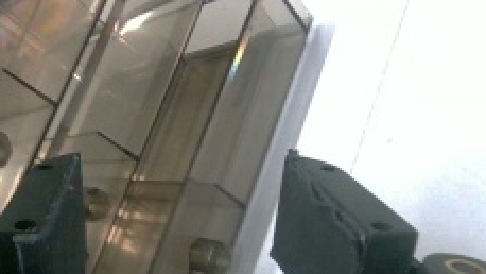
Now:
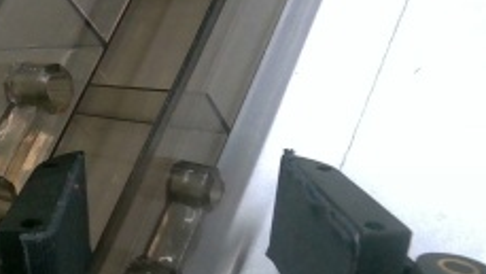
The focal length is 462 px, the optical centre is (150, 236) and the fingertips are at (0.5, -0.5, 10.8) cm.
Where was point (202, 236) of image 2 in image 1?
out of view
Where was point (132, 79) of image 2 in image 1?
[163, 178]
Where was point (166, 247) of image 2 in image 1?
out of view
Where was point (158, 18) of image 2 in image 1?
[188, 131]
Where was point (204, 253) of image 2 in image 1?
out of view
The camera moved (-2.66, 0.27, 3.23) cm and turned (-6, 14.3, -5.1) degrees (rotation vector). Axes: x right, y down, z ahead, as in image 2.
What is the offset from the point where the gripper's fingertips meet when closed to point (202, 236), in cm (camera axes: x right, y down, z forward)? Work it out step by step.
In image 1: out of view, so can't triangulate
Estimated depth ≈ 12.1 cm
Right of the camera = (x − centre x) × depth ÷ focal length = (202 − 150) × 12.1 ÷ 462 = 1.4 cm
Down from the camera = (y − centre y) × depth ÷ focal length = (236 − 236) × 12.1 ÷ 462 = 0.0 cm
From the fingertips = (right, down, depth) − fingertips = (1.4, 0.0, 12.1) − (0.5, -0.5, 10.8) = (0.9, 0.5, 1.3) cm
Would closing now pinch that exact spot? maybe
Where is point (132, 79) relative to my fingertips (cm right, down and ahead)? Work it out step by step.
In image 1: (163, 178)
Lens distortion: small
Without the rotation = (163, 178) rotated by (6, -14.3, 5.1) degrees = (53, 122)
Parallax in x = 53 − 132 = -79 px
Pixels from centre = 53 − 150 = -97 px
Depth = (focal length × move right − pixels from centre × move ahead) ÷ parallax = (462 × (-2.66) − (-97) × 3.23) ÷ (-79) = (-1228.92 − (-313.31)) ÷ (-79) = -915.61 ÷ (-79) = 11.6 cm
Right of the camera = (x − centre x) × depth ÷ focal length = (132 − 150) × 11.6 ÷ 462 = -0.5 cm
Down from the camera = (y − centre y) × depth ÷ focal length = (79 − 236) × 11.6 ÷ 462 = -3.9 cm
From the fingertips = (right, down, depth) − fingertips = (-0.5, -3.9, 11.6) − (0.5, -0.5, 10.8) = (-1.0, -3.4, 0.8) cm
Would closing now pinch that exact spot? no
